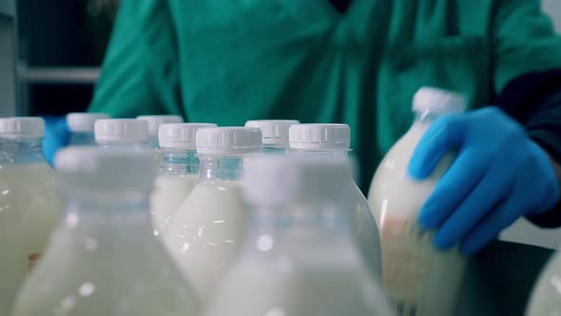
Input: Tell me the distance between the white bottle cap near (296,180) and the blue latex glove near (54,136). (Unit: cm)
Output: 61.6 centimetres
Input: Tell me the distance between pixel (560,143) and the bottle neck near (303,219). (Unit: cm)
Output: 58.8 centimetres
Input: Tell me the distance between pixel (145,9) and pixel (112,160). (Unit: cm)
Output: 77.4 centimetres
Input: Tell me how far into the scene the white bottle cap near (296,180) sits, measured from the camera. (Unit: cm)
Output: 31.2 centimetres
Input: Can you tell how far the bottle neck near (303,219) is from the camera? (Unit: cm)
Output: 32.2 centimetres
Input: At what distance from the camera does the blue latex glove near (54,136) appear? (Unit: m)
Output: 0.878 metres
